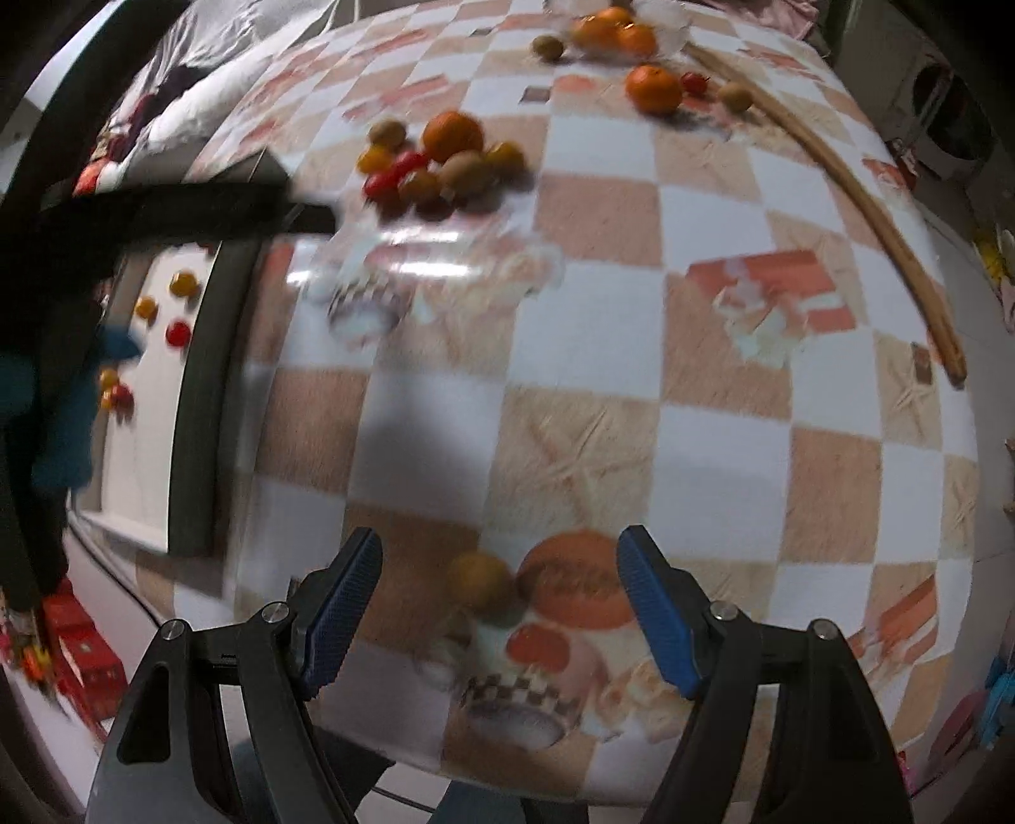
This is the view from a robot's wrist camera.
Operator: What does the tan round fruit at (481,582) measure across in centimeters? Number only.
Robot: 2.5
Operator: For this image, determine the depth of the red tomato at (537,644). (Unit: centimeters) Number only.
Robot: 14.2
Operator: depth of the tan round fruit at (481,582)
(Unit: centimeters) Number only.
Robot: 13.6
